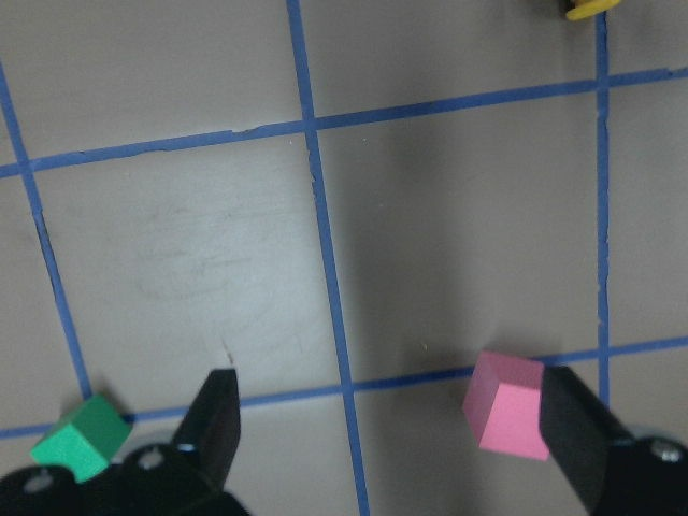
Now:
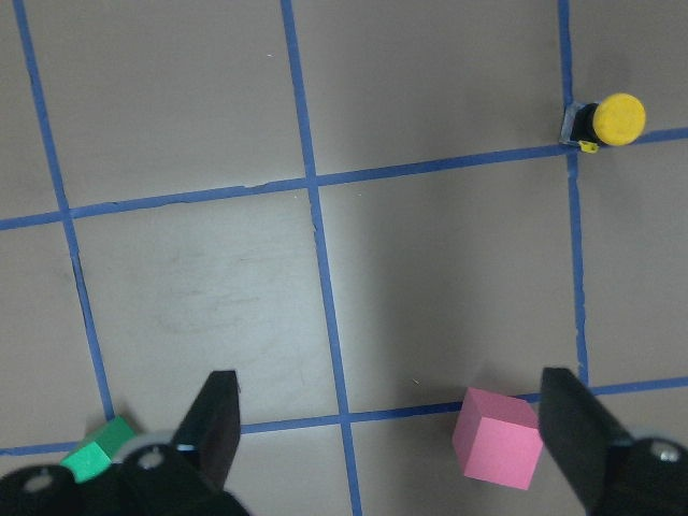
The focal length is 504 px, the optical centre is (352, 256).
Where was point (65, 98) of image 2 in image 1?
[15, 27]
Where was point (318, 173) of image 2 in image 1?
[317, 115]
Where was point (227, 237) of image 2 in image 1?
[213, 189]
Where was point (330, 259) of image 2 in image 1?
[331, 213]
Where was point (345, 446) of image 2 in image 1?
[349, 418]
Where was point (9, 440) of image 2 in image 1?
out of view
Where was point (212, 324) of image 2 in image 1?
[199, 288]
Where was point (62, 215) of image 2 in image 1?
[21, 168]
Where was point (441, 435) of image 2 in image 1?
[452, 404]
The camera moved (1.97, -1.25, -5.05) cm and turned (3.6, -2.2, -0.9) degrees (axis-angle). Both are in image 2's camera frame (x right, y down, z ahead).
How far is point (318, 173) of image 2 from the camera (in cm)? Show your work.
Same point in image 1: (317, 115)
Lens distortion: small
Without the rotation = (317, 115) rotated by (-3.6, 2.2, 0.9) degrees = (339, 148)
Parallax in y = 148 - 173 = -25 px
Pixels from centre = 148 - 256 = -108 px
Depth = (focal length · move down - pixels from centre · move ahead) / parallax = (504 · (-1.25) - (-108) · (-5.05)) / (-25) = (-630 - 545.4) / (-25) = -1175.4 / (-25) = 47.0 cm
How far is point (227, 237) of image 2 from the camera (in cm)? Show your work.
Same point in image 1: (213, 189)
Lens distortion: small
Without the rotation = (213, 189) rotated by (-3.6, 2.2, 0.9) degrees = (235, 220)
Parallax in y = 220 - 237 = -17 px
Pixels from centre = 220 - 256 = -36 px
Depth = (focal length · move down - pixels from centre · move ahead) / parallax = (504 · (-1.25) - (-36) · (-5.05)) / (-17) = (-630 - 181.8) / (-17) = -811.8 / (-17) = 47.8 cm
